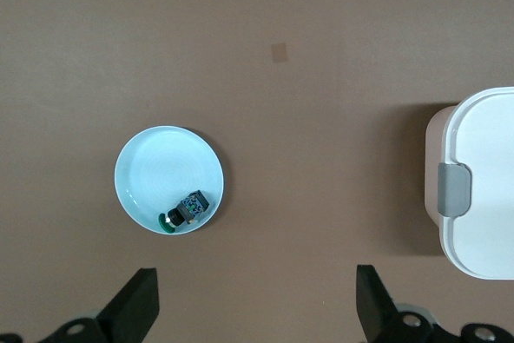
Measured only along the gripper's pointing direction, how far away from the fingertips is the switch at (x=185, y=209), in meters? 0.378 m
Sideways adjustment for the switch at (x=185, y=209), in meters? 0.145 m to the left
